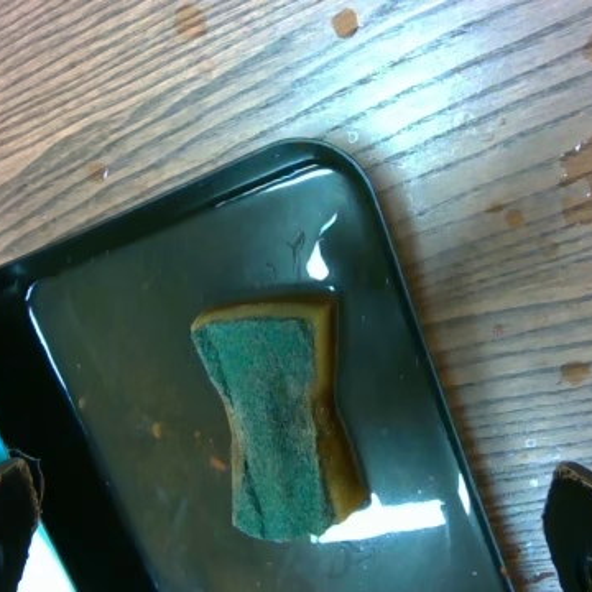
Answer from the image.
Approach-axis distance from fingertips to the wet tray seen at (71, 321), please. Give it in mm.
151 millimeters ahead.
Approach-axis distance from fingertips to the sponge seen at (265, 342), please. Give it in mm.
102 millimeters ahead.
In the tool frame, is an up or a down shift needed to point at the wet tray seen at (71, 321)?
It's down.
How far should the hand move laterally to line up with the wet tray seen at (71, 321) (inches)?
Something like 4.1 inches left.
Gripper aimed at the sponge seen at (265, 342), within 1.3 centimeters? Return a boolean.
false
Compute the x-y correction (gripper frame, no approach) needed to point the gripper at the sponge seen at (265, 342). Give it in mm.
It's 9 millimeters left and 29 millimeters down.
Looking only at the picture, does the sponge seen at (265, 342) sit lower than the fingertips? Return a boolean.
False.
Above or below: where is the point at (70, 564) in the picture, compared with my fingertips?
The point at (70, 564) appears below the fingertips in the picture.
